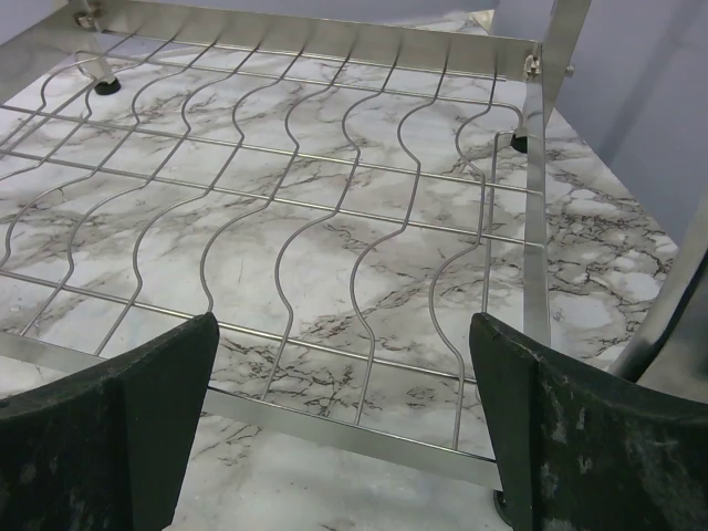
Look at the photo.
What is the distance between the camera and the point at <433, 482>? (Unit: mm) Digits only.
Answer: 198
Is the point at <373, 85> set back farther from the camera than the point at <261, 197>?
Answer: yes
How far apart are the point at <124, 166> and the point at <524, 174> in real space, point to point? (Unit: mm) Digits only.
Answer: 310
